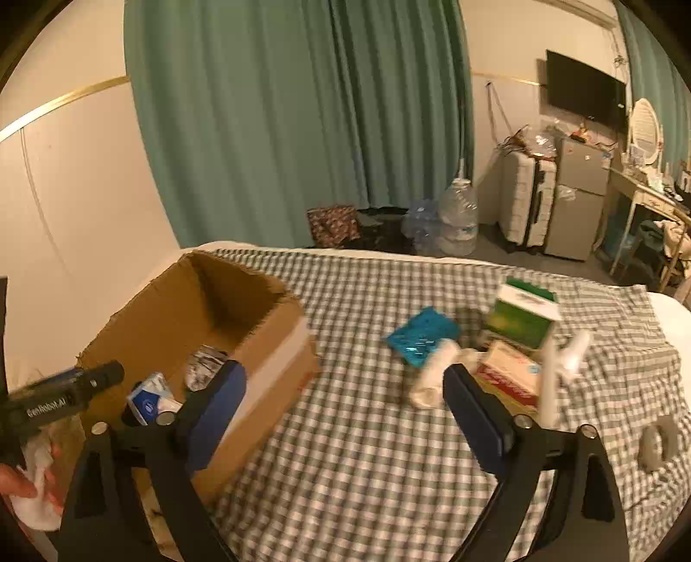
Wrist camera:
What distance is the surface at <428, 237> from the camera at, in centimeters? Answer in JSON. Answer: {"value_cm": 150.6}
Depth to the checked cloth at <368, 454>, please. (Unit: centimeters) Answer in JSON. Answer: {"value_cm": 24.9}
the camera and the surface at <548, 208> more than 280 centimeters apart? Answer in JSON. Answer: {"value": false}
Judge whether the surface at <531, 263> lies more than 70 centimeters away from the camera. Answer in JSON. Answer: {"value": true}
Which one is farther, camera-wise: the surface at <500, 445> or the surface at <474, 486>? Answer in JSON. Answer: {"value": "surface at <474, 486>"}
Could you check if the surface at <362, 288> is closer to the camera than 20 centimeters? Answer in JSON. Answer: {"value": false}
So how far away from us is the surface at <391, 345> in this picture, in centimeters? Answer in JSON. Answer: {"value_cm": 35.5}
Distance from the surface at <548, 208> to the surface at <428, 237>, in centimeters? Answer in JSON. Answer: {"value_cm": 80.2}
